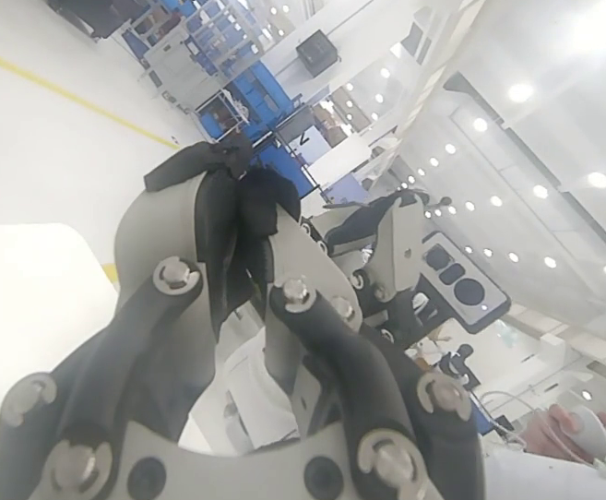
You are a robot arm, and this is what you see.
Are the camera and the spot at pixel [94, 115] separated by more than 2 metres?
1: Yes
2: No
1

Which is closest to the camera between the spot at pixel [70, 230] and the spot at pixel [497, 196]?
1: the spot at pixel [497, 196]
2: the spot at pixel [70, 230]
2

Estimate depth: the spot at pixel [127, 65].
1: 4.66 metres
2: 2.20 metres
1

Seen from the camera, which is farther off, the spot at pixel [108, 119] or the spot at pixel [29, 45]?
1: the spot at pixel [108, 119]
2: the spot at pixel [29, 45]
1

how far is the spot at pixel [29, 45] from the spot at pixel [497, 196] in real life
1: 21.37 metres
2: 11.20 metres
2

